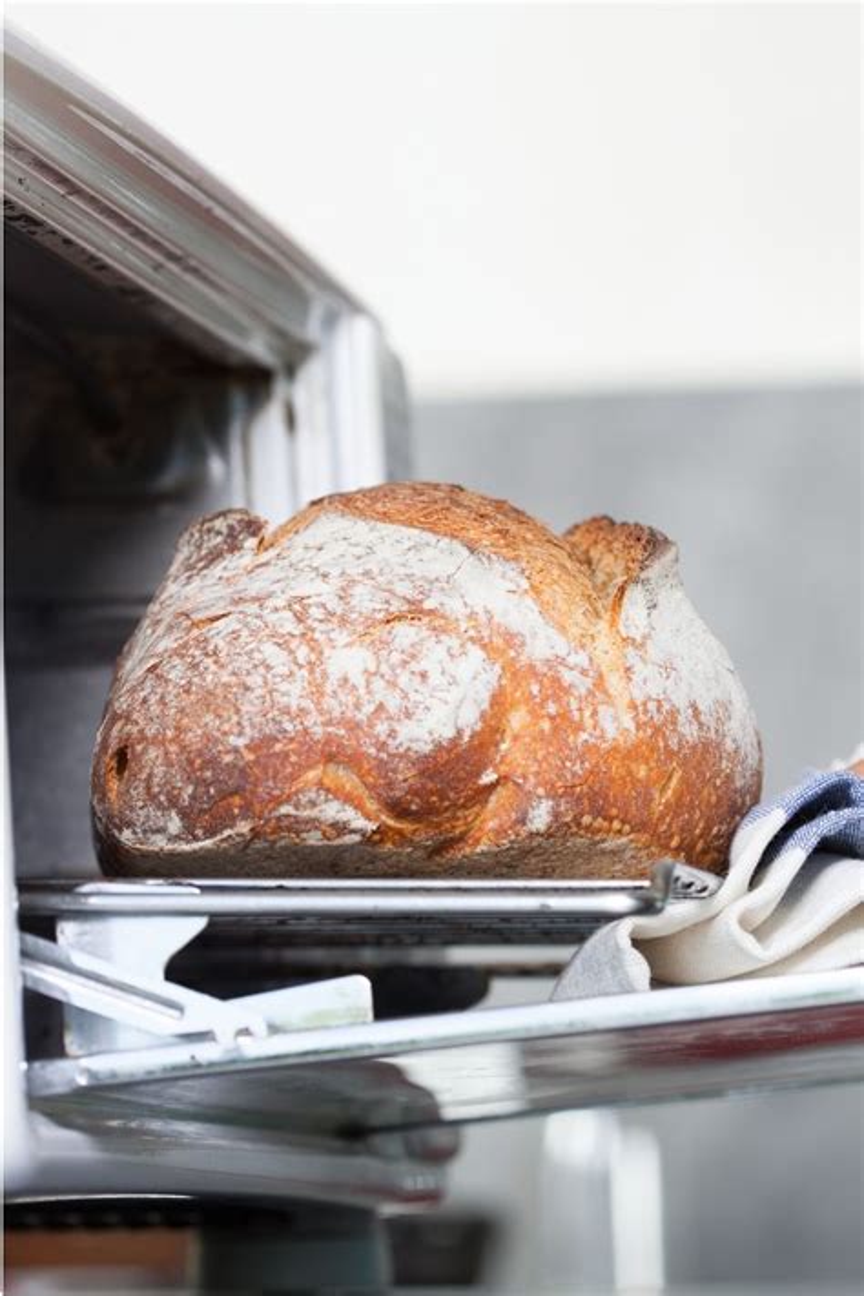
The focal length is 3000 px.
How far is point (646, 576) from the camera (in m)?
1.16
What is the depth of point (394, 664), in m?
1.07
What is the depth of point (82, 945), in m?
1.03
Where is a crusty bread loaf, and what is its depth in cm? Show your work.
Position in the image: (421, 702)
Opposite edges: (110, 702), (744, 697)
Size in the image = √((744 − 110)² + (702 − 697)²) = 634 px
Actual size ≈ 23.0 cm
Depth = focal length × actual size ÷ size in the image = 3000 × 23.0 ÷ 634 = 108.8 cm
